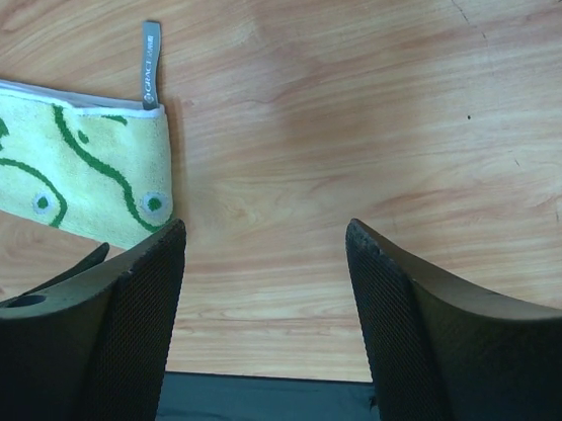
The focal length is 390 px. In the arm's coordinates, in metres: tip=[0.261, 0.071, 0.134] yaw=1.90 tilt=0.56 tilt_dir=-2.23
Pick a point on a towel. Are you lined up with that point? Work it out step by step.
Towel: pixel (76, 163)
Going straight down, the gripper lands at: (329, 139)
Error right in the picture ≈ -0.199 m
Error up in the picture ≈ -0.035 m
Picture right, in the arm's axes = (cos(yaw), sin(yaw)) = (cos(1.90), sin(1.90)) = (-0.323, 0.946)
Picture up, in the arm's axes = (-sin(yaw), cos(yaw)) = (-0.946, -0.323)
Move = error right × picture right + error up × picture up = -0.199 × (-0.323, 0.946) + (-0.035) × (-0.946, -0.323) = (0.097, -0.177) m
Target = tip + move = (0.261, 0.071) + (0.097, -0.177) = (0.358, -0.106) m
Length of the move = √(0.097² + (-0.177)²) = 0.202 m
Lined up (within 0.02 m)? 0.202 ≥ 0.02, so no
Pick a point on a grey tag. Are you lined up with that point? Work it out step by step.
Grey tag: pixel (150, 26)
Going straight down, the gripper lands at: (329, 139)
Error right in the picture ≈ -0.123 m
Error up in the picture ≈ 0.068 m
Picture right, in the arm's axes = (cos(yaw), sin(yaw)) = (cos(1.90), sin(1.90)) = (-0.323, 0.946)
Picture up, in the arm's axes = (-sin(yaw), cos(yaw)) = (-0.946, -0.323)
Move = error right × picture right + error up × picture up = -0.123 × (-0.323, 0.946) + 0.068 × (-0.946, -0.323) = (-0.025, -0.138) m
Target = tip + move = (0.261, 0.071) + (-0.025, -0.138) = (0.236, -0.067) m
Length of the move = √((-0.025)² + (-0.138)²) = 0.140 m
Lined up (within 0.02 m)? 0.140 ≥ 0.02, so no
